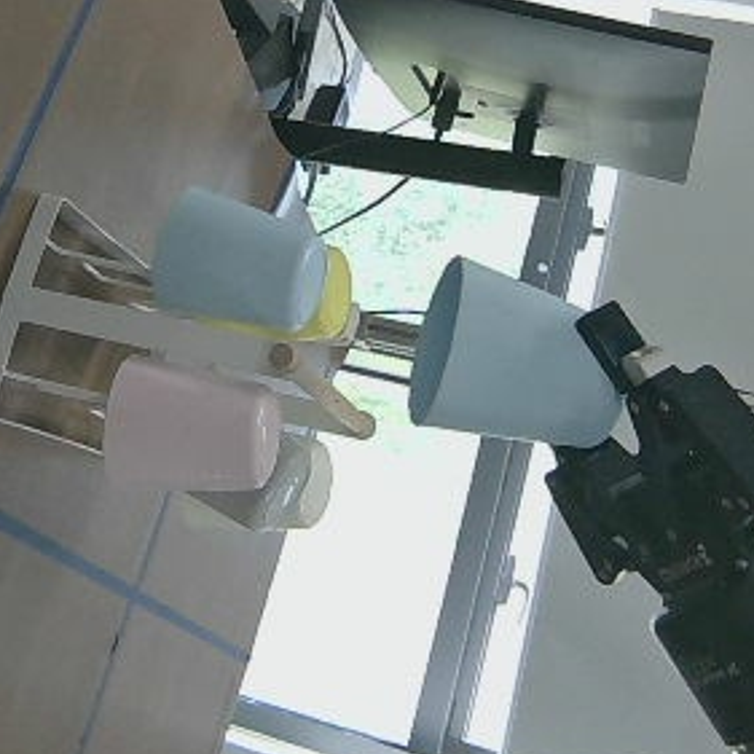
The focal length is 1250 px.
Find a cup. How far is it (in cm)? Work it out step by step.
Pixel: (503, 366)
Opposite edges: (420, 338), (595, 366)
Size in the image = sqrt((595 - 420)**2 + (366 - 338)**2) = 177 px
True size ~ 8.6 cm
Depth = focal length * true size / size in the image = 1250 * 8.6 / 177 = 60.7 cm
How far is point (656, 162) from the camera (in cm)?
130.3
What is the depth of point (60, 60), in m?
0.714
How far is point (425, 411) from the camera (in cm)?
58.7
